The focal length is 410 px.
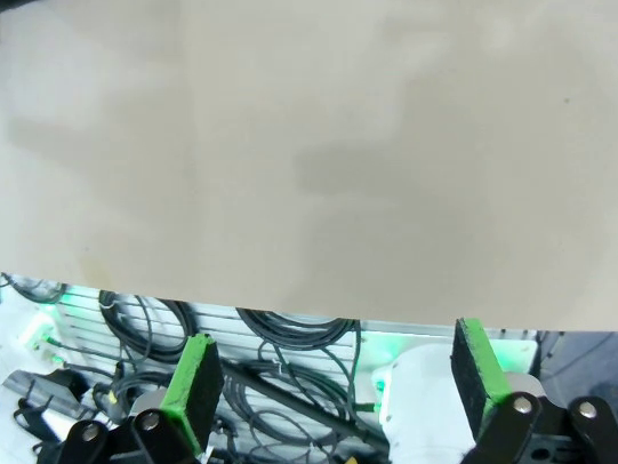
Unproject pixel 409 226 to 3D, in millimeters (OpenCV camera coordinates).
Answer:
(68, -4, 277)

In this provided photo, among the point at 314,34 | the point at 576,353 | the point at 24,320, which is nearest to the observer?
the point at 314,34

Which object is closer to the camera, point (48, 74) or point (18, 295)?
point (48, 74)

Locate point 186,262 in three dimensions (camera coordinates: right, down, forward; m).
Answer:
(-0.106, 0.026, 0.349)

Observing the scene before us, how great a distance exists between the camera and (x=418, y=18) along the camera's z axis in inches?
8.24

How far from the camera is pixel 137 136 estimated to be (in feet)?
0.980

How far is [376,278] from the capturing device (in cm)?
30.5

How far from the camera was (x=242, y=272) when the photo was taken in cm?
33.7

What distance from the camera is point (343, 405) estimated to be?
607 mm

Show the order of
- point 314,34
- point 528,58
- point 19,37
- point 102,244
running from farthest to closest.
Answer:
point 102,244 > point 19,37 > point 314,34 > point 528,58

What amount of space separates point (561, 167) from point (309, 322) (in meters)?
0.392

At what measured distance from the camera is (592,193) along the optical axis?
0.744 feet

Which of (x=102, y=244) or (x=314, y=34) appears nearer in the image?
(x=314, y=34)

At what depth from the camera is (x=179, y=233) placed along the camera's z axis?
1.100 feet

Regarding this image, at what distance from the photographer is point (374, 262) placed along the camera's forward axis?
11.75 inches

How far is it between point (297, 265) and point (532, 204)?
178 mm

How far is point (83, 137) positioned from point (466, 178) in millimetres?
303

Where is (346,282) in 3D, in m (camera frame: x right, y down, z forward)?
(0.029, 0.039, 0.314)

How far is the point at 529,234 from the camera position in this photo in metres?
0.254

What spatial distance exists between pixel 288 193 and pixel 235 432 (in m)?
0.618

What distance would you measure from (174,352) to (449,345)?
0.436 m

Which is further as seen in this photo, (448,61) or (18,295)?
(18,295)

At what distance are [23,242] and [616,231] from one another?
584mm
